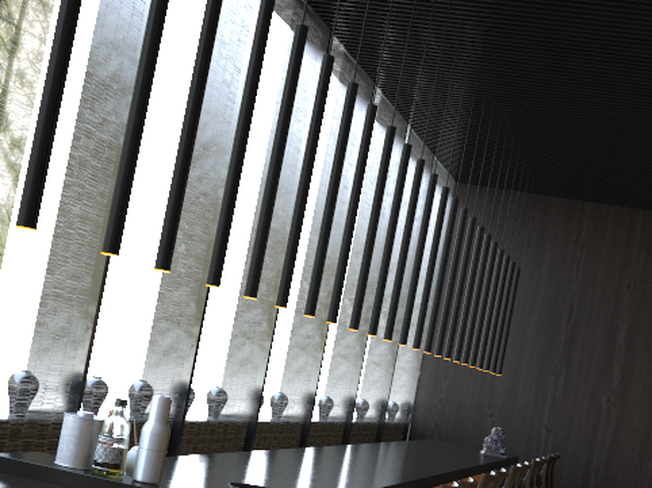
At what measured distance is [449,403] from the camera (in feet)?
49.1

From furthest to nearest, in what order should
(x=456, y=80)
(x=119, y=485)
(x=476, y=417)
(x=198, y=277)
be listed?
(x=476, y=417), (x=456, y=80), (x=198, y=277), (x=119, y=485)

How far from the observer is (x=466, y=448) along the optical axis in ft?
43.4

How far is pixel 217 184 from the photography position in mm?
8083

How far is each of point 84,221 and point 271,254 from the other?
300 centimetres

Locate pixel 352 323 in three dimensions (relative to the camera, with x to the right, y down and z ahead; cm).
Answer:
(16, 48, 720)

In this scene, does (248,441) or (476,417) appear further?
(476,417)

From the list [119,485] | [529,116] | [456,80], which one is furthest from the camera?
[529,116]

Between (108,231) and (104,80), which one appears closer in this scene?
(108,231)

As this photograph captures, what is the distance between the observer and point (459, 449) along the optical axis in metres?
12.7

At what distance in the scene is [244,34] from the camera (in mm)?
8115

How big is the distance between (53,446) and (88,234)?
1.16 meters

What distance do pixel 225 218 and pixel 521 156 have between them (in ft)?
27.7

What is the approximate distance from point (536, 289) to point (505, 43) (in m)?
6.41

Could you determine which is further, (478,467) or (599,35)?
(478,467)

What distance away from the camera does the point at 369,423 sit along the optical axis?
13238 millimetres

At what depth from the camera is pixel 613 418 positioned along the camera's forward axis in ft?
47.3

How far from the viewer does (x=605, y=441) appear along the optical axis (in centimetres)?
1439

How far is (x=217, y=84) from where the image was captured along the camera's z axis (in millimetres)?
8188

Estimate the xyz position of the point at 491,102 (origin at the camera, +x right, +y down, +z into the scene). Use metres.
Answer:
(1.50, -1.27, 10.83)

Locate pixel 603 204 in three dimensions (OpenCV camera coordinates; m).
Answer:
(3.47, -0.49, 14.83)

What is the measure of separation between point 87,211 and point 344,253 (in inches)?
56.1

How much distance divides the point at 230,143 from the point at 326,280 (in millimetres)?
2943
